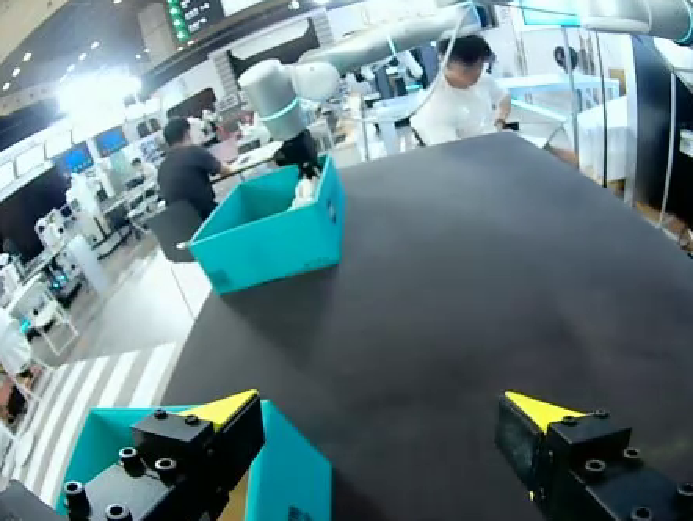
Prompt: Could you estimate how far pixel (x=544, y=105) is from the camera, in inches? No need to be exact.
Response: Roughly 144 in from the viewpoint.

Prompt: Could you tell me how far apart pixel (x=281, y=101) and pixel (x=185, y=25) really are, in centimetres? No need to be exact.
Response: The distance is about 736 cm.

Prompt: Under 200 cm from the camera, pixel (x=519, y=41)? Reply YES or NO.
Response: NO

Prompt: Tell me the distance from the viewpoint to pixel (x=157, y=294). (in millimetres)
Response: It's roughly 2785 mm from the lens.

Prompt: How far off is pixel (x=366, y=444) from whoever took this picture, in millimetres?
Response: It's about 338 mm away.

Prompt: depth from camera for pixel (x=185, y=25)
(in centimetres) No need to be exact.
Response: Somewhere near 520 cm.

